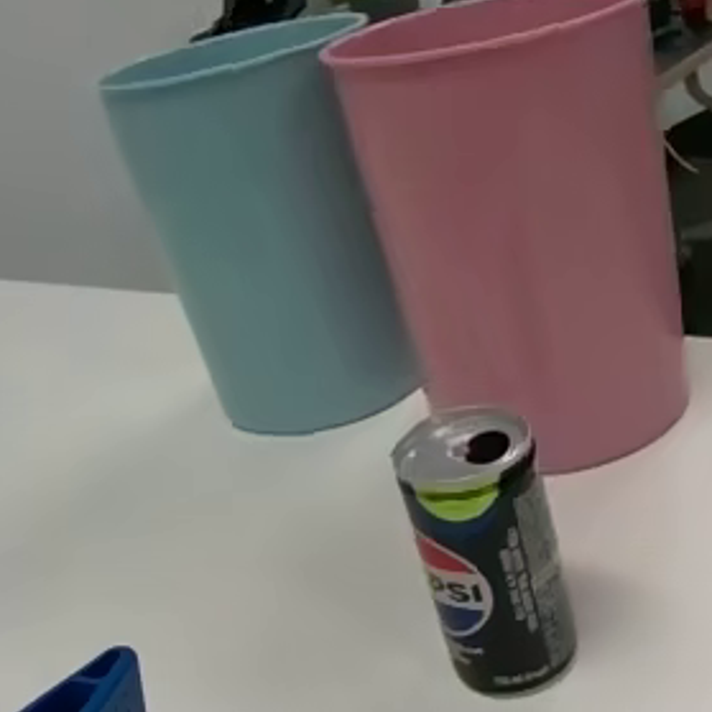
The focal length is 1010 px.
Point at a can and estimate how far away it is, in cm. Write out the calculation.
Pixel: (486, 552)
Endpoints: (452, 408), (523, 693)
Apparent size = √((523 − 452)² + (693 − 408)²) = 294 px
True size ≈ 11.3 cm
Depth = focal length × true size ÷ apparent size = 1010 × 11.3 ÷ 294 = 38.8 cm
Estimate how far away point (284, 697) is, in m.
0.42
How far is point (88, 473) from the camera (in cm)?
62.7
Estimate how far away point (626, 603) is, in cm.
42.8
